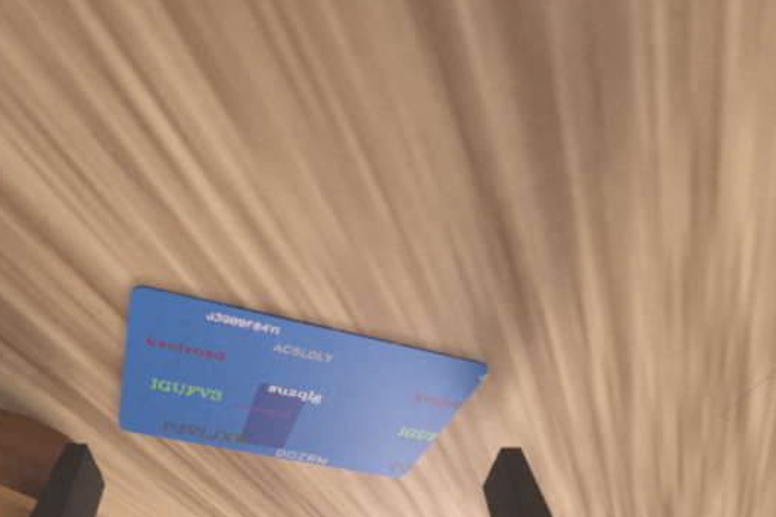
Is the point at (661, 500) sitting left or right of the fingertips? Right, as far as I can tell.
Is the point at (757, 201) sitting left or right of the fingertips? Right, as far as I can tell.
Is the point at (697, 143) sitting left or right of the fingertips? Right, as far as I can tell.
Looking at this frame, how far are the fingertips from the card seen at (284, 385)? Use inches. Something like 0.9 in.
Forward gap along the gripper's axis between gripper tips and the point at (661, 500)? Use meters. The point at (661, 500) is 0.011 m ahead.
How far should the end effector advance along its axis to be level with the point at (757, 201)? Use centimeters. I'd say 1.0 cm.
